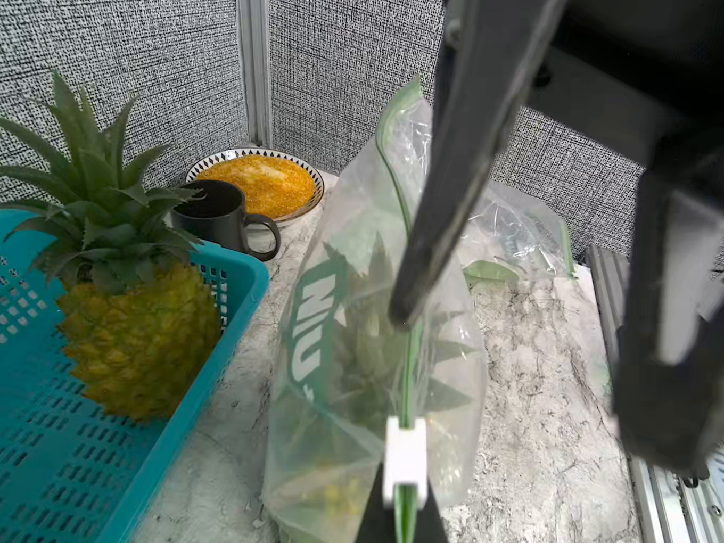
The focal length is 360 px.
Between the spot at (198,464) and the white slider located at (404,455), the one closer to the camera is the white slider located at (404,455).
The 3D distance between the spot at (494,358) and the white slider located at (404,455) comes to 40.5 centimetres.
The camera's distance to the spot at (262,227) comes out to 54.1 centimetres.
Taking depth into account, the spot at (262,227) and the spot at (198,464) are 30.5 centimetres apart.
